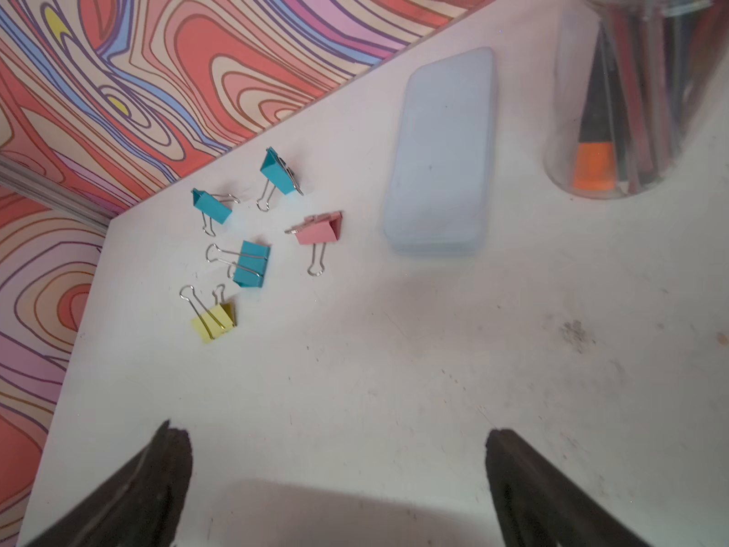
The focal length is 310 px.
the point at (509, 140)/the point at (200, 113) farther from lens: The point at (200, 113).
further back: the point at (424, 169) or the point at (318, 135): The point at (318, 135).
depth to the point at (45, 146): 50.6 cm.
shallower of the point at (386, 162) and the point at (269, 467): The point at (269, 467).
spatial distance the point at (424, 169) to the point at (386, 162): 7.5 cm.
